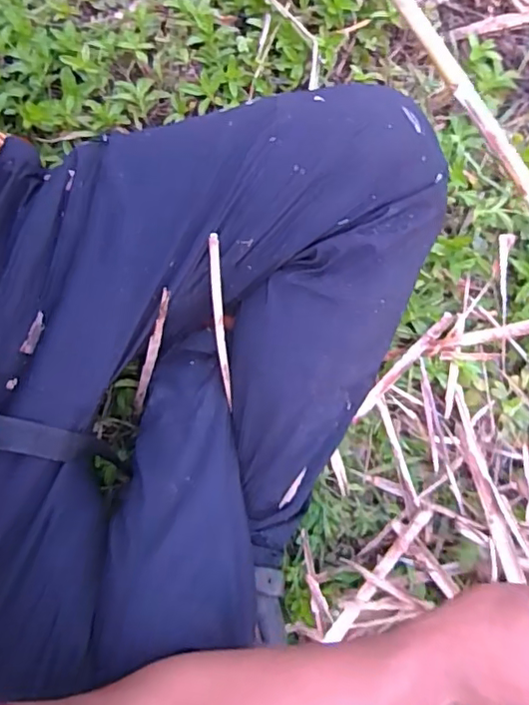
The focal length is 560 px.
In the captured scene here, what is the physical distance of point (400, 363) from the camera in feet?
1.849

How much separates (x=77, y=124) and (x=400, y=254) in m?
0.373

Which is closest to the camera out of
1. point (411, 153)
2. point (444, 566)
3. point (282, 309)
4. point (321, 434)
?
point (411, 153)

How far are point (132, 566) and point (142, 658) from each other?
62 millimetres

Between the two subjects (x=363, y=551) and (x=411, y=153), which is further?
(x=363, y=551)

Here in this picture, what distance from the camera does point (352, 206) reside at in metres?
0.402

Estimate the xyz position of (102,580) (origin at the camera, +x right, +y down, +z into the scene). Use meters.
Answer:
(-0.123, 0.170, 0.437)

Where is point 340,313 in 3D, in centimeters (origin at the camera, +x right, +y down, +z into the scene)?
(5.7, -3.1, 41.9)

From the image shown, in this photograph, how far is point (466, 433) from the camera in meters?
0.572

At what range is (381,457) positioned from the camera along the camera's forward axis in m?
0.589

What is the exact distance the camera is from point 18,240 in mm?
439

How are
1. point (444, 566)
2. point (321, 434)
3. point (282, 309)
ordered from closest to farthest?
1. point (282, 309)
2. point (321, 434)
3. point (444, 566)

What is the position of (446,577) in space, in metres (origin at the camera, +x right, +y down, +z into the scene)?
(0.164, 0.200, 0.533)

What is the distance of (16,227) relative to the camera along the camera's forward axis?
1.442ft

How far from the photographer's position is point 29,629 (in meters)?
0.406

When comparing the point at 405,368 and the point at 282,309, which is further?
the point at 405,368

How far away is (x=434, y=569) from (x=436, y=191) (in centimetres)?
33.9

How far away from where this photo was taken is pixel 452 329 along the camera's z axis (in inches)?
22.54

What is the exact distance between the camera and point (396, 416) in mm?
590

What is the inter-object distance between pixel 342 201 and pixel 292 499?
0.843ft

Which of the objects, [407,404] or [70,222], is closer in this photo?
[70,222]

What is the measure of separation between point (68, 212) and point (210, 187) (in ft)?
0.404

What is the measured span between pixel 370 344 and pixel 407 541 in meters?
0.203
